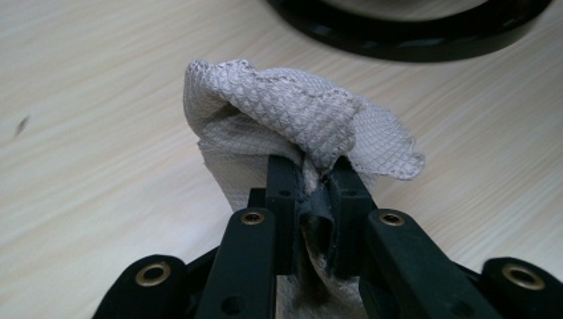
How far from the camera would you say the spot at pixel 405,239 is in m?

0.064 metres.

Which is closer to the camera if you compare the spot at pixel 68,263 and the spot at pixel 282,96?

Should be the spot at pixel 282,96.

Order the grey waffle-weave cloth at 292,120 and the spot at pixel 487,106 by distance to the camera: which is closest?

That's the grey waffle-weave cloth at 292,120.

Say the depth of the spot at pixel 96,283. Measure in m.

About 0.154 metres from the camera.

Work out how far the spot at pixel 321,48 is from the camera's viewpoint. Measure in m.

It's roughly 0.238 metres from the lens.

